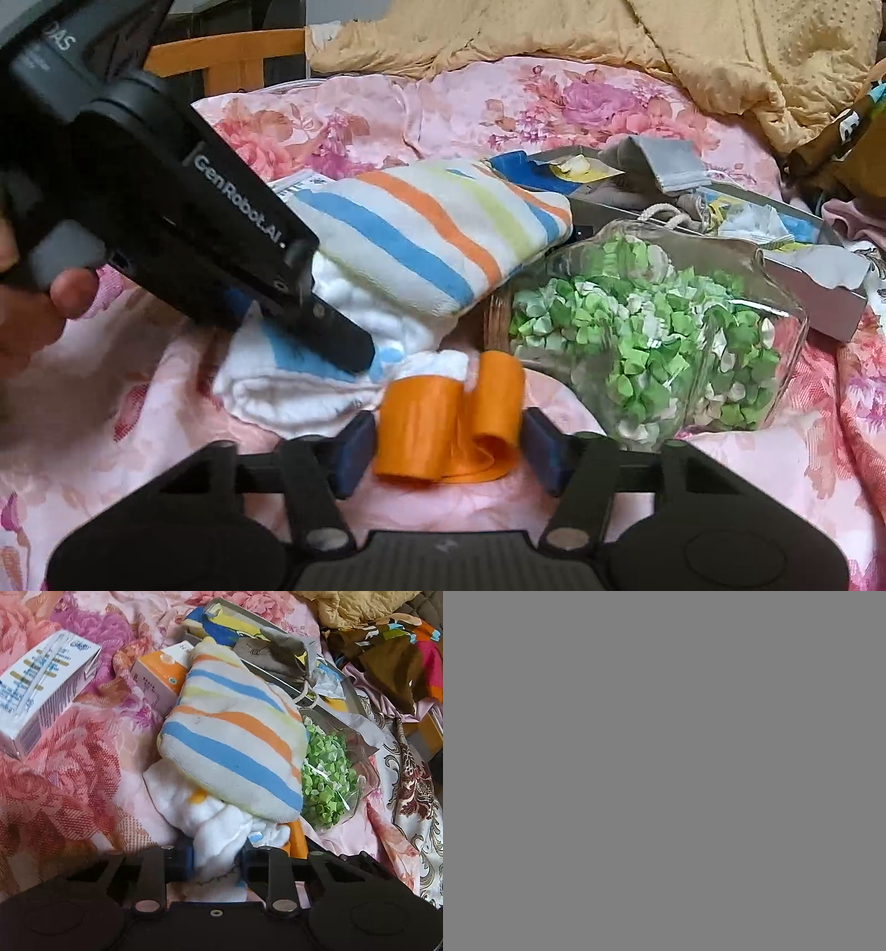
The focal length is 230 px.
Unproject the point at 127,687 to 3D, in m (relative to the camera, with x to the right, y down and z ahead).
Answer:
(-0.070, -0.063, 0.158)

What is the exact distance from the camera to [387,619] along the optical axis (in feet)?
1.50

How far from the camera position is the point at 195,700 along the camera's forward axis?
137 mm

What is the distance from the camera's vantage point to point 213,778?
12.0 cm

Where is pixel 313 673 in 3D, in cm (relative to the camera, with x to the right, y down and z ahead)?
(14.0, -14.9, 31.6)

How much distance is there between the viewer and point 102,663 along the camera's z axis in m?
0.18

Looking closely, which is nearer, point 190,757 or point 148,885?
point 148,885

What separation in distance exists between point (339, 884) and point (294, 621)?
0.62m

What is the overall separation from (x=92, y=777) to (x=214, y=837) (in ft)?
0.26

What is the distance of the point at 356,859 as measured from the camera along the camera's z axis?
0.621 feet

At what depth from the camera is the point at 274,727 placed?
0.15 meters

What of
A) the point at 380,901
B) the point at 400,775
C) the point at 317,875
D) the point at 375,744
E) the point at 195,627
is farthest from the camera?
the point at 400,775

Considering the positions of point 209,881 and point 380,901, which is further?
point 209,881

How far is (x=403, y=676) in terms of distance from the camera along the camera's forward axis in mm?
404

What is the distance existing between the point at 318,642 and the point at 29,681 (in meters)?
0.64

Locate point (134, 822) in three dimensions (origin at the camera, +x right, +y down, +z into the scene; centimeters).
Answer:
(-5.0, 2.9, 12.6)

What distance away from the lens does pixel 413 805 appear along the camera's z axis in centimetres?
33.1

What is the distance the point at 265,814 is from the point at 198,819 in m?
0.04

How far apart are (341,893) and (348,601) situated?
0.76m

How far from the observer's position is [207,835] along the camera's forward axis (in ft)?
0.38

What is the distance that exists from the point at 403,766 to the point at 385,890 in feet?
1.45

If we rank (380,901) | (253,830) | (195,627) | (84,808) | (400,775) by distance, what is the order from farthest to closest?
1. (400,775)
2. (195,627)
3. (253,830)
4. (84,808)
5. (380,901)

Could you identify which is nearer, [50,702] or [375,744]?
[50,702]
